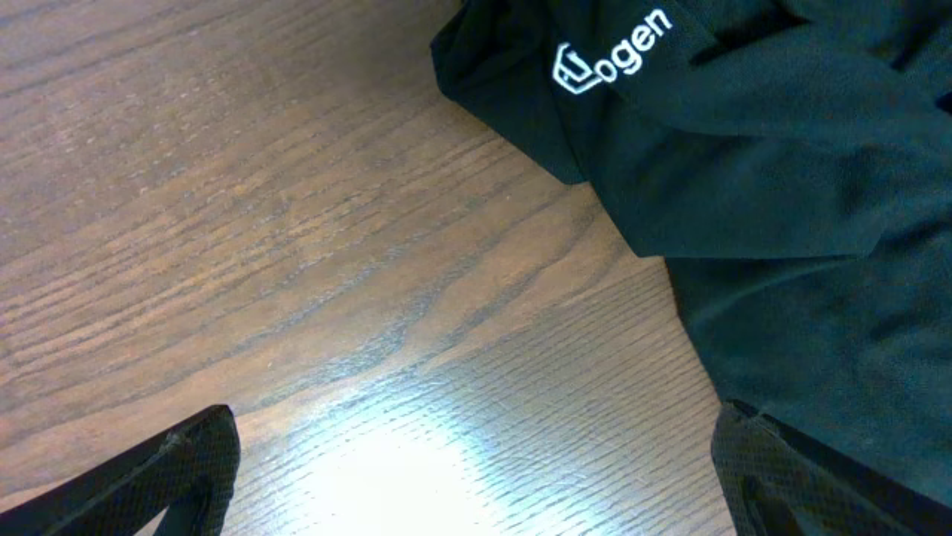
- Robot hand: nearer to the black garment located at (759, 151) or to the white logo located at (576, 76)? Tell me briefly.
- The white logo.
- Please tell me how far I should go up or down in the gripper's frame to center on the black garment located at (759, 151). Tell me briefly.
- Go 30 mm up.
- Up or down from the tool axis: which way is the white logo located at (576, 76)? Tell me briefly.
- Shift up.
